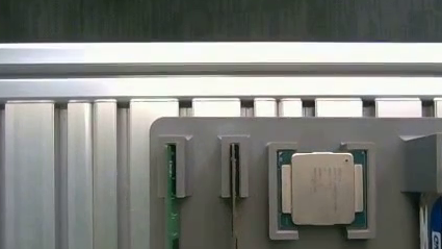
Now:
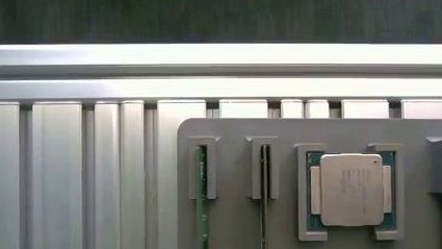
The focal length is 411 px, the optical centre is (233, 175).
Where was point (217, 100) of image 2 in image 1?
[190, 99]
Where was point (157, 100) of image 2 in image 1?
[130, 99]
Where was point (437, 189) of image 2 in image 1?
[409, 187]
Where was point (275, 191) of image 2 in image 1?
[244, 189]
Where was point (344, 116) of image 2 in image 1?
[318, 114]
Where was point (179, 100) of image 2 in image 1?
[152, 99]
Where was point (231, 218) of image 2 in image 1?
[203, 217]
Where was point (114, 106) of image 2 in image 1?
[87, 105]
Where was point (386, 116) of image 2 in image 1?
[359, 114]
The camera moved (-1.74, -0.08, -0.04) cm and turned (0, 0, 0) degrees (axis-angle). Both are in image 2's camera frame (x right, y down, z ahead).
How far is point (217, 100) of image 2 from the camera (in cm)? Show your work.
Match in image 1: (190, 99)
Lens distortion: small
With the camera's turn undone = (190, 99) rotated by (0, 0, 0) degrees = (190, 99)
Parallax in x = 190 − 217 = -27 px
Pixels from centre = 190 − 233 = -43 px
Depth = (focal length × move right − pixels from centre × move ahead) ÷ parallax = (411 × (-1.74) − (-43) × (-0.04)) ÷ (-27) = (-715.14 − 1.72) ÷ (-27) = -716.86 ÷ (-27) = 26.6 cm
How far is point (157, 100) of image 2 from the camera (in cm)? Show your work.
Match in image 1: (130, 99)
Lens distortion: small
With the camera's turn undone = (130, 99) rotated by (0, 0, 0) degrees = (130, 99)
Parallax in x = 130 − 157 = -27 px
Pixels from centre = 130 − 233 = -103 px
Depth = (focal length × move right − pixels from centre × move ahead) ÷ parallax = (411 × (-1.74) − (-103) × (-0.04)) ÷ (-27) = (-715.14 − 4.12) ÷ (-27) = -719.26 ÷ (-27) = 26.6 cm
